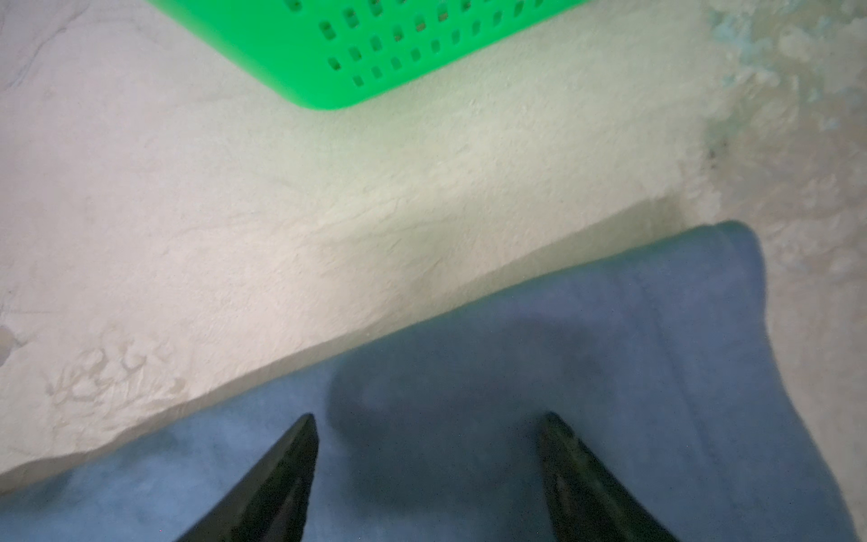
Going by the hand-eye camera, the hand must shift toward the cloth at [627, 343] up.
Measured along the approach axis, the fingertips are short of the green basket at [329, 51] by 4.7 cm.
The lateral move that lines the hand up with the cloth at [627, 343] is 6.2 cm right.
Horizontally, the green basket at [329, 51] is offset from the gripper to the left.
Looking down the gripper's axis, the fingertips are behind the cloth at [627, 343] by 1.1 cm.
